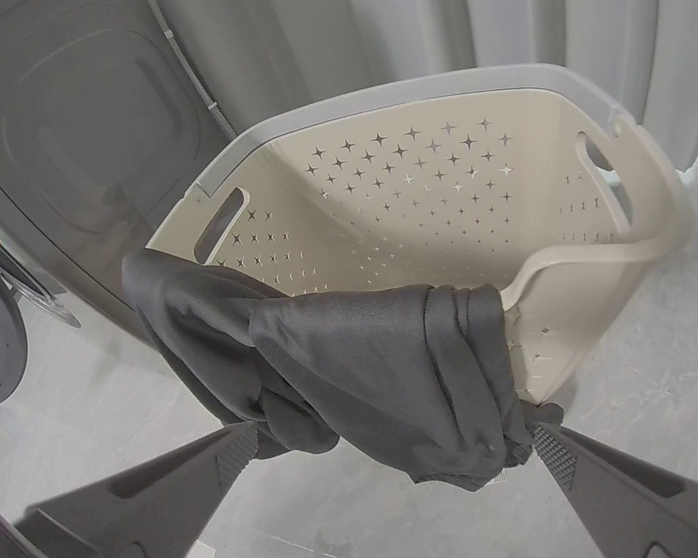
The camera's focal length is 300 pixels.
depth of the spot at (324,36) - 47.6 cm.
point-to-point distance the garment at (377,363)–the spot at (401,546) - 33.3 cm.
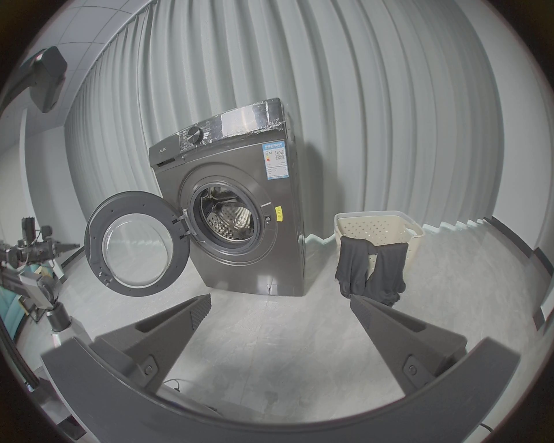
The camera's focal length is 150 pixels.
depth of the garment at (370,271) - 53.2 cm.
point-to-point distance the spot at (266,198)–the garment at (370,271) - 50.0 cm.
